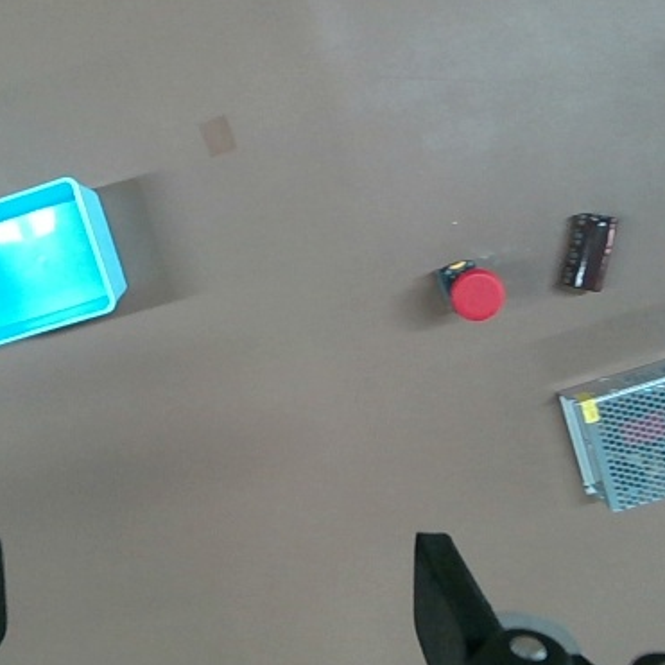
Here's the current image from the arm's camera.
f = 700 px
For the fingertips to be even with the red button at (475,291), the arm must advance 365 mm.
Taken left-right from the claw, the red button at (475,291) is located 176 mm right.
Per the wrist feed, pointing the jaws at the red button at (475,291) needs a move up.
